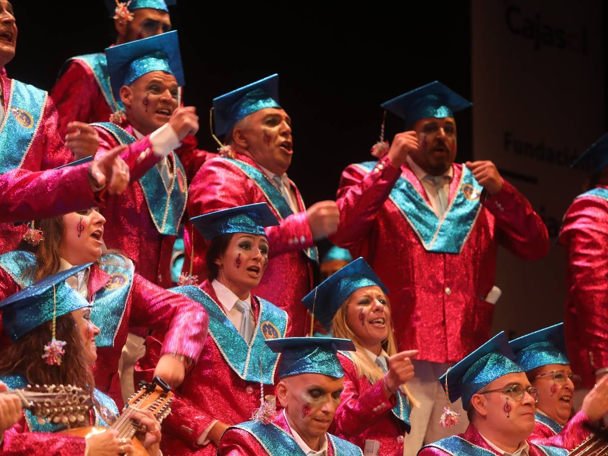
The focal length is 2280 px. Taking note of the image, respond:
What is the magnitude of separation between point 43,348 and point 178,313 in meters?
1.55

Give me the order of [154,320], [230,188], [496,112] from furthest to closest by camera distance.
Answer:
[496,112]
[230,188]
[154,320]

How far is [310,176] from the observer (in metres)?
14.9

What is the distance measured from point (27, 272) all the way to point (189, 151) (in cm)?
387

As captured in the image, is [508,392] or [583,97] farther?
[583,97]

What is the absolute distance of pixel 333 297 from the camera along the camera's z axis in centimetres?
1002

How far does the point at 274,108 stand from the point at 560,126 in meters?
5.66

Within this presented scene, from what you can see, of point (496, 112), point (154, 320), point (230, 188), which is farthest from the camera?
point (496, 112)

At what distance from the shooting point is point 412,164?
11216 mm

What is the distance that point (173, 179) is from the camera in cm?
1027

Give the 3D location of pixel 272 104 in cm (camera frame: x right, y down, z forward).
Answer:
(-15, -60, 1106)

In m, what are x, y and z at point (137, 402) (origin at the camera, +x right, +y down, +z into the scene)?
(-0.54, 0.57, 7.40)

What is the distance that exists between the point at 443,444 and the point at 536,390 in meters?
0.66

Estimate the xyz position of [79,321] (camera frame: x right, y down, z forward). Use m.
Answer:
(-0.70, 0.29, 7.17)

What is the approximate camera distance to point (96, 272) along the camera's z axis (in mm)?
8379

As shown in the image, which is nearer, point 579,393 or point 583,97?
point 579,393

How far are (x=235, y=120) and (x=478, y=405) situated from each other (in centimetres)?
267

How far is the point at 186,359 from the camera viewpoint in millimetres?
8151

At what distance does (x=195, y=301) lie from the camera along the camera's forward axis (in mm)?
8729

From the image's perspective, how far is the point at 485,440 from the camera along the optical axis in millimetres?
8668

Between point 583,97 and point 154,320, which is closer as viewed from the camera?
point 154,320

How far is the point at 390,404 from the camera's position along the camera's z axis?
876 centimetres

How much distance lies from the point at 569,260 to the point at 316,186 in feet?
12.2
